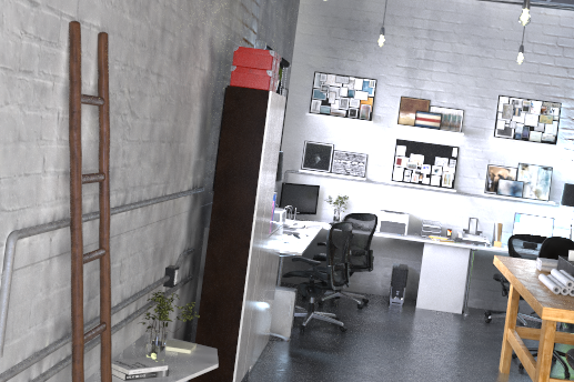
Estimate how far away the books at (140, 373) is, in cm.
483.0
